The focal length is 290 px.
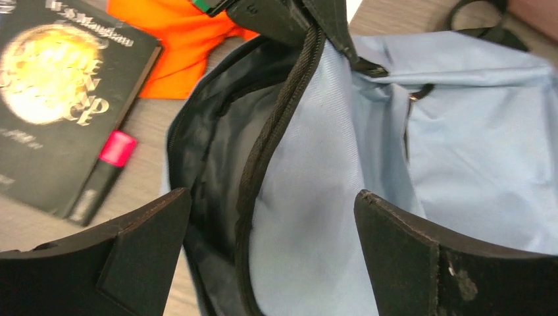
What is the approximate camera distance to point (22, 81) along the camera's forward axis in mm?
291

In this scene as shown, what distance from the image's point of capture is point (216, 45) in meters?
0.328

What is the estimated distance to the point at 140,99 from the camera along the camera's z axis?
0.326 meters

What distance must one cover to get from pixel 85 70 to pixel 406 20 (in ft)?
1.248

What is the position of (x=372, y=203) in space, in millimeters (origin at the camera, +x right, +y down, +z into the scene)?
(42, 18, 124)

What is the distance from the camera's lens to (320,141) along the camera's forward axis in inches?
5.99

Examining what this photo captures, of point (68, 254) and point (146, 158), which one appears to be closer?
point (68, 254)

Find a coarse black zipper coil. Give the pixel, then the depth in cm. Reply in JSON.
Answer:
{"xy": [270, 131], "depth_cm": 14.5}

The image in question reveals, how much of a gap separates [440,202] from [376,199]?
7.51 inches

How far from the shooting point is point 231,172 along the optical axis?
0.283 m

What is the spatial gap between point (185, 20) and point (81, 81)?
13.0 centimetres

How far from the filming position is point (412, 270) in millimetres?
87

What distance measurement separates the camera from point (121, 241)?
8.4 cm

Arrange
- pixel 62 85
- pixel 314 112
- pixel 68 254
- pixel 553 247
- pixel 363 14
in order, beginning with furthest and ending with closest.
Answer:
pixel 363 14 → pixel 62 85 → pixel 553 247 → pixel 314 112 → pixel 68 254

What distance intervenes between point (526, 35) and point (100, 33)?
510 mm

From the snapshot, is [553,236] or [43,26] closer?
[553,236]

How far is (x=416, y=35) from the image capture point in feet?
1.027

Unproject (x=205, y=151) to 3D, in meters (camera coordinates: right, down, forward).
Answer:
(-0.069, -0.010, 0.282)
